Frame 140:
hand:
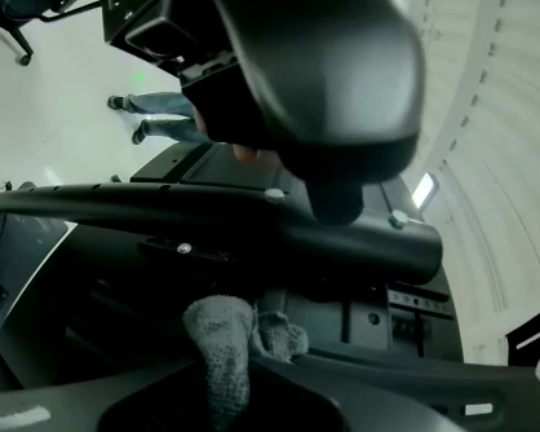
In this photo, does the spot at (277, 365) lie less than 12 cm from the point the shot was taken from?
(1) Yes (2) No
(1) Yes
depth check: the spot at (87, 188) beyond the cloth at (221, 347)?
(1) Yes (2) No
(1) Yes
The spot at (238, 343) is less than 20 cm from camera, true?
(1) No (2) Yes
(2) Yes
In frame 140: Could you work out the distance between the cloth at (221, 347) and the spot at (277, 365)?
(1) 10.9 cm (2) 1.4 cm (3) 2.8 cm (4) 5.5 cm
(3) 2.8 cm
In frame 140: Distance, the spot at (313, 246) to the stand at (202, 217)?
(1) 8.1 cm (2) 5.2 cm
(1) 8.1 cm
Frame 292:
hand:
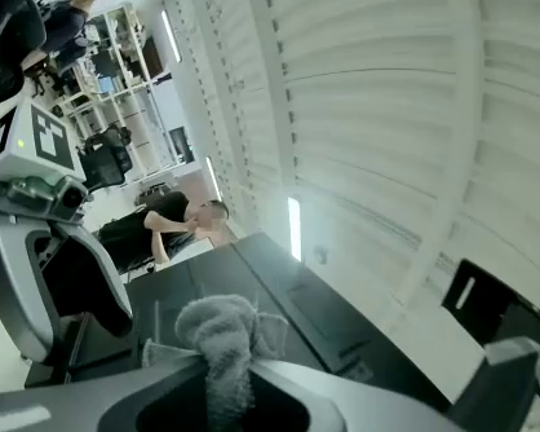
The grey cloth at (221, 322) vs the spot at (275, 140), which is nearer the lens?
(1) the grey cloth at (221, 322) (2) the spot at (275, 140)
(1) the grey cloth at (221, 322)
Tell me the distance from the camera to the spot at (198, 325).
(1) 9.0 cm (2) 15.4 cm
(1) 9.0 cm
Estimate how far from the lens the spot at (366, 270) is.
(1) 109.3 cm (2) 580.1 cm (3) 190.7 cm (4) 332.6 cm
(3) 190.7 cm
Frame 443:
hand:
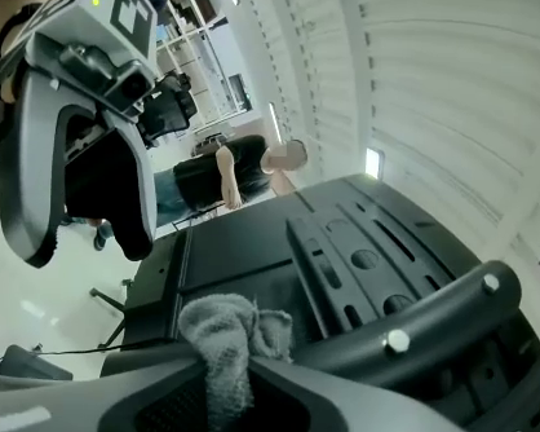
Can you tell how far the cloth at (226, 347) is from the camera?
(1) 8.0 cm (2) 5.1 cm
(1) 8.0 cm
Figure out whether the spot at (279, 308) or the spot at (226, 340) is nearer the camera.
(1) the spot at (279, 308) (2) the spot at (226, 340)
(2) the spot at (226, 340)
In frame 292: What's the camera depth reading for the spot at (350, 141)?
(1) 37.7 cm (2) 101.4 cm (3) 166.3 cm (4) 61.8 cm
(3) 166.3 cm
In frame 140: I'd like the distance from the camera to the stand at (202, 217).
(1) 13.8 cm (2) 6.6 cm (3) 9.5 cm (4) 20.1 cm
(1) 13.8 cm
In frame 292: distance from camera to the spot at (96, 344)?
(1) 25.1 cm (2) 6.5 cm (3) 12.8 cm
(1) 25.1 cm
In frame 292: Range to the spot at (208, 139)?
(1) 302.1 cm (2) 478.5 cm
(2) 478.5 cm
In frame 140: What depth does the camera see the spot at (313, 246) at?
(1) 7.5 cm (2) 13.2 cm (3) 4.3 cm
(2) 13.2 cm
